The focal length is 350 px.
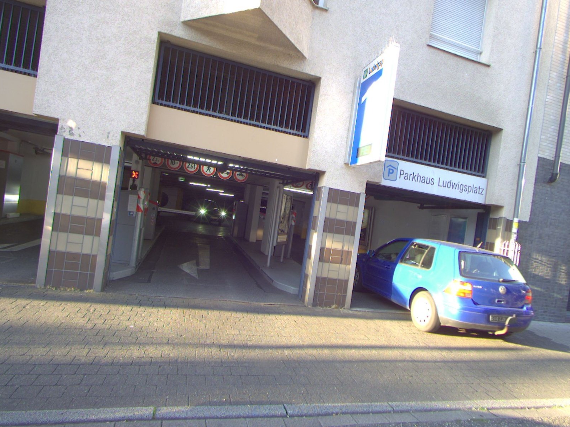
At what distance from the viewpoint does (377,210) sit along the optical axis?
12.4 meters

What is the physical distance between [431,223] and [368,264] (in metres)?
3.17

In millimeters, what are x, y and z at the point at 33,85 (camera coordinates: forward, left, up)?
(4976, 3447, 1693)

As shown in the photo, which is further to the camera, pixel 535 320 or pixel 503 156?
pixel 503 156

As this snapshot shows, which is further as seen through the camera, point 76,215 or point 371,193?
point 371,193

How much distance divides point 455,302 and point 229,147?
13.6 ft

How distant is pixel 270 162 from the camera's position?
19.4ft

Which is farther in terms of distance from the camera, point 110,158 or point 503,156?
point 503,156

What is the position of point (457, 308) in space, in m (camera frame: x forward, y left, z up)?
(4.97, -2.49, -1.32)

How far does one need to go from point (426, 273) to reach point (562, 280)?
14.3 feet

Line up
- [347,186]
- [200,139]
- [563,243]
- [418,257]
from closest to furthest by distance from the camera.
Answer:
[200,139] < [347,186] < [418,257] < [563,243]

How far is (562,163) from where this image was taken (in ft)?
24.5

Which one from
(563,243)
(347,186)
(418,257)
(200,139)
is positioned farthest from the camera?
(563,243)

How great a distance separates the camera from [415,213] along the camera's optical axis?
10.3 meters

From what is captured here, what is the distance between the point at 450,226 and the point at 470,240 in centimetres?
75

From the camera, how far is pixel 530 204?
7.26 metres

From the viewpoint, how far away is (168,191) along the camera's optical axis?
32.1 metres

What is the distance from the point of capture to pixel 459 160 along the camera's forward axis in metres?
8.69

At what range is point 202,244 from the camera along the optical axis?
12.1 metres

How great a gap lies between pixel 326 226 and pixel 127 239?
3738mm

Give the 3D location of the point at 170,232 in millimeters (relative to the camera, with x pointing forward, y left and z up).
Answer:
(14072, 4528, -727)

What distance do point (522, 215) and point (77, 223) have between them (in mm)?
8193

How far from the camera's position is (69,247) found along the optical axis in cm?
499
